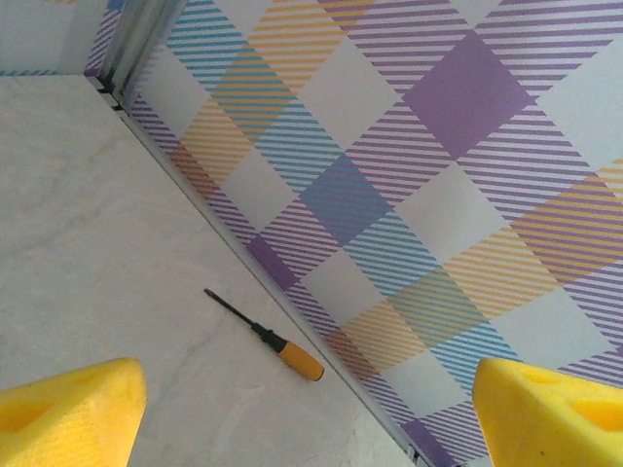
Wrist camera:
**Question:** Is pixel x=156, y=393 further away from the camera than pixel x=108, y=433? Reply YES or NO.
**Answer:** YES.

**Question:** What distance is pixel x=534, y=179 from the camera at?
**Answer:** 37.6 centimetres.

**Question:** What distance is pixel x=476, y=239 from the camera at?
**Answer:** 42.1 centimetres.

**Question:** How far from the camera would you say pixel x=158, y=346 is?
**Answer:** 34.5 centimetres.

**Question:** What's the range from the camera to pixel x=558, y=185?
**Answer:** 36.9 centimetres.

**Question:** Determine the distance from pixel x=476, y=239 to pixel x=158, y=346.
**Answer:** 34.5 centimetres.

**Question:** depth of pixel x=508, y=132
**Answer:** 37.1 centimetres.

